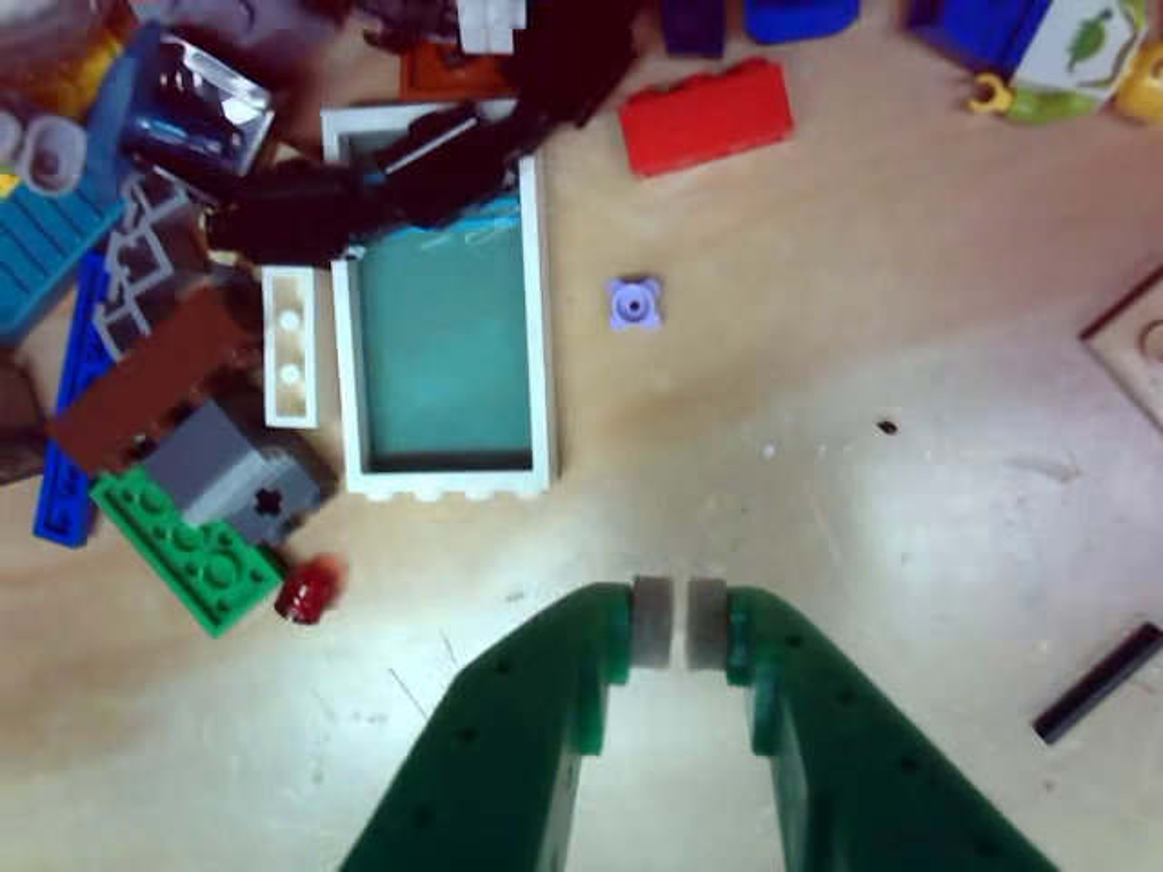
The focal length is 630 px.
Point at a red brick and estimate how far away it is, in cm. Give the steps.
Pixel: (707, 115)
Edge pixels: (625, 140), (787, 93)
Span in the image = √((787 − 625)² + (140 − 93)²) = 169 px
Real span ≈ 2.2 cm
Depth = focal length × real span / span in the image = 630 × 2.2 / 169 = 8.2 cm
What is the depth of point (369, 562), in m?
0.101
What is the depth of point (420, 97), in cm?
9.1
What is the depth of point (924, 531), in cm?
9.2
